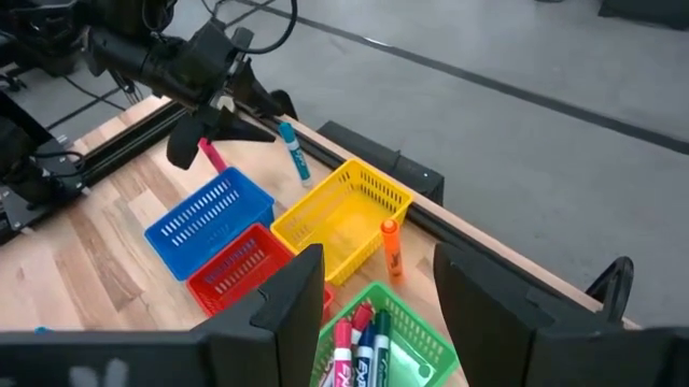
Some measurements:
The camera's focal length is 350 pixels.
Moving forward 60 cm along where it's aimed, does the hand stay short of the marker located at (285, 128)? Yes or no?

no

Left or right of the gripper: the marker located at (285, 128)?

left

